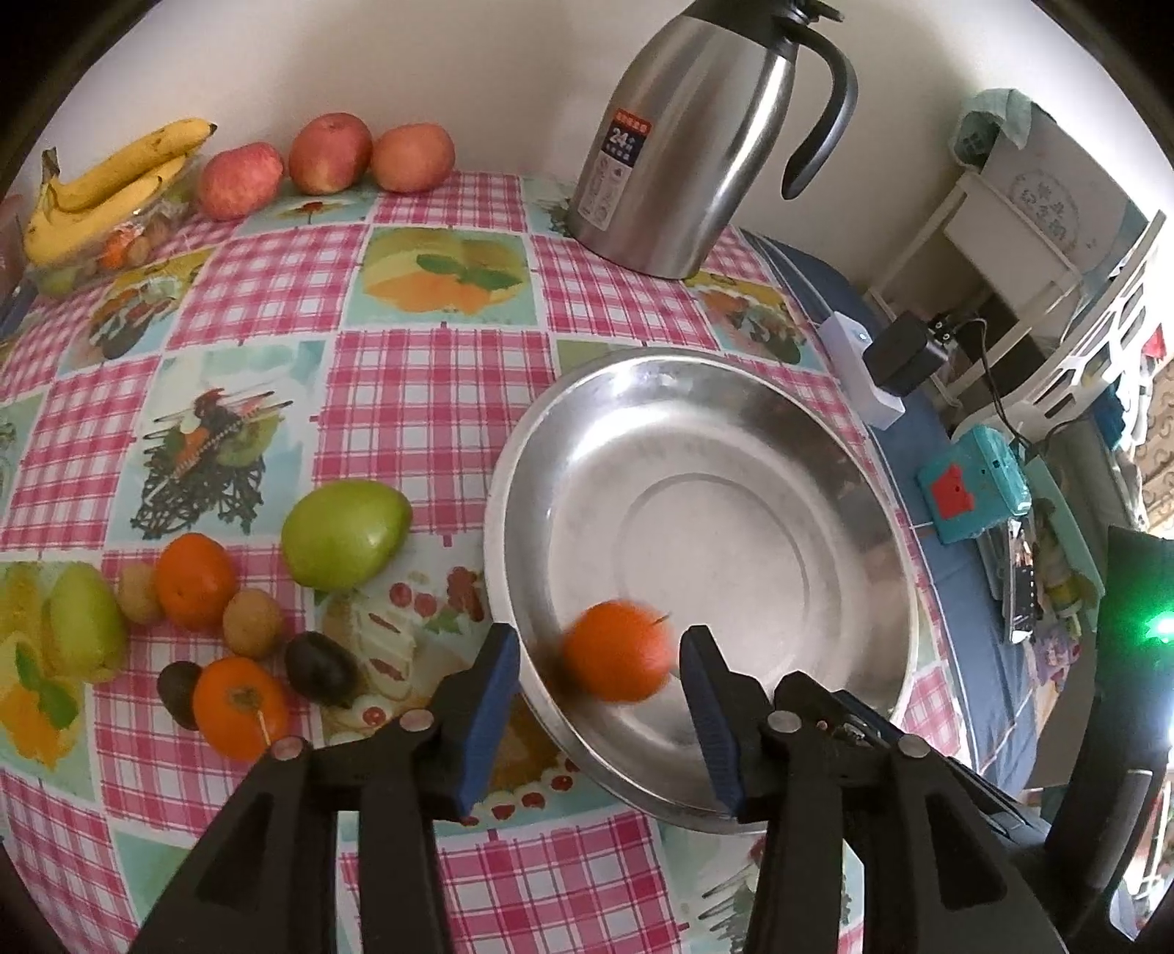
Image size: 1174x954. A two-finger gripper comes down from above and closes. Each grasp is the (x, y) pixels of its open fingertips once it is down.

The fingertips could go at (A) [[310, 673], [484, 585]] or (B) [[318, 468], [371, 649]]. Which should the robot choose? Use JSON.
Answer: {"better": "B", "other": "misses"}

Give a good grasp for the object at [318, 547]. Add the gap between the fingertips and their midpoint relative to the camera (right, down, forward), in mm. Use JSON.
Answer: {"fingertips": [[310, 470], [414, 629]], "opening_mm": 83, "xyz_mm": [-93, 10, 158]}

